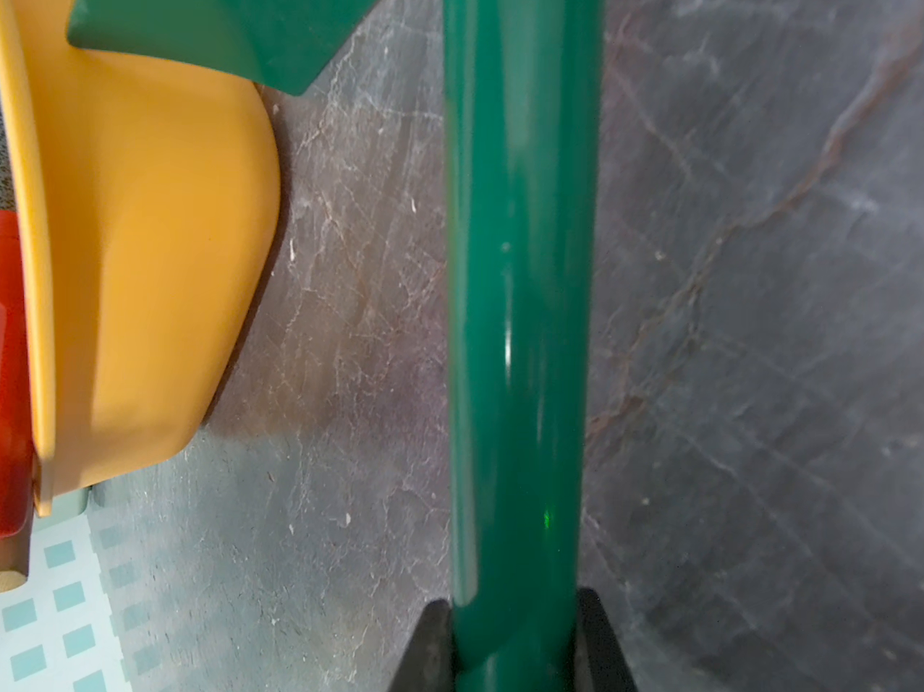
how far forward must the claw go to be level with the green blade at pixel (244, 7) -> About 0.083 m along the axis.
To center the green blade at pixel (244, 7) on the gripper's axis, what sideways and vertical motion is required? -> Move the gripper 0.067 m to the left and 0.107 m up.
